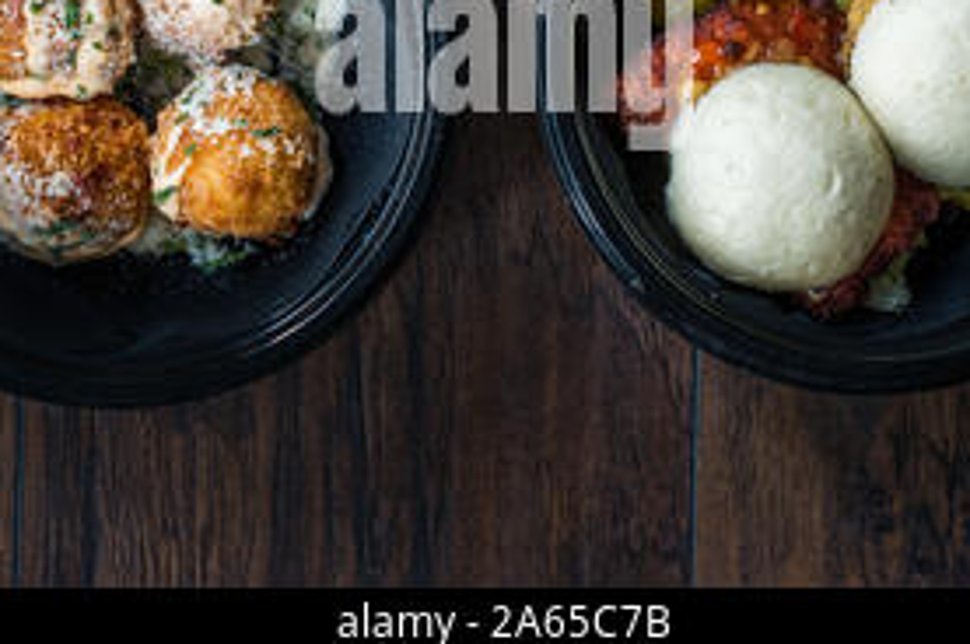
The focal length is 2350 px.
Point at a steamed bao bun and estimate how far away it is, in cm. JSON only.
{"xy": [779, 180], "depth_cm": 61.7}
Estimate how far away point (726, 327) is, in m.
0.618
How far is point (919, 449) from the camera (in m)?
0.701
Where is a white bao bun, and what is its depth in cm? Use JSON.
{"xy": [968, 68], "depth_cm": 61.8}
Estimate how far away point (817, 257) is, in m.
0.621
